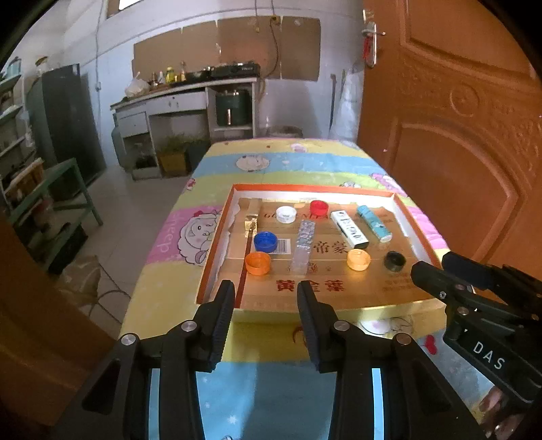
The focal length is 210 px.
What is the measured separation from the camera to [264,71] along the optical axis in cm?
143.0

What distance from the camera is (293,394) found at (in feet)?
0.473

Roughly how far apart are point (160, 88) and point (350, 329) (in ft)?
5.652

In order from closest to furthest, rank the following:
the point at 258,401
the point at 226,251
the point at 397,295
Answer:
the point at 258,401
the point at 397,295
the point at 226,251

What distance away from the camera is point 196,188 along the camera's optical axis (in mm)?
417

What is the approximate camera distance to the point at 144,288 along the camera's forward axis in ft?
0.750

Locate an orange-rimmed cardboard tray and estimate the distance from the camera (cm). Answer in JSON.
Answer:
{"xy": [217, 250], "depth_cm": 25.3}

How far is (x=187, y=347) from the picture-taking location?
6.7 cm

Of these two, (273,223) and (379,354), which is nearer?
(379,354)

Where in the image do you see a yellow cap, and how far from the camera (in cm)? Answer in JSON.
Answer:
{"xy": [358, 259], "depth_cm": 24.5}

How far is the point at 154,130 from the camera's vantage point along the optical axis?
4.481 feet

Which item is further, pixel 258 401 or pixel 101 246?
pixel 101 246

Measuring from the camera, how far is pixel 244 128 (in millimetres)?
1411

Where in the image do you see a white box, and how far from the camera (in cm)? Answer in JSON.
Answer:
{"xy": [349, 228], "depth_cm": 28.8}

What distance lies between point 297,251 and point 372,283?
0.101m

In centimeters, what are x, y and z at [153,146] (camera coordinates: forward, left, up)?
(142.0, 93.6, 70.0)

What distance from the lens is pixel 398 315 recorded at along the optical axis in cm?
19.2

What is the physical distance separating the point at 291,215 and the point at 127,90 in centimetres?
183.2

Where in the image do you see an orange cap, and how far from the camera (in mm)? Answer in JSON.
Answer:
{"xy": [258, 263], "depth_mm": 249}

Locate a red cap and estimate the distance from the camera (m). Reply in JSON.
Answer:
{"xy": [319, 206], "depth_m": 0.331}

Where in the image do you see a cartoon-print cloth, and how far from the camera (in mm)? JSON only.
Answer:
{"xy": [288, 162], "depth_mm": 497}

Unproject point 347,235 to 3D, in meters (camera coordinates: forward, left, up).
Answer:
(0.282, -0.112, -0.005)

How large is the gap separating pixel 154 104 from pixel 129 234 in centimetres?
95.9
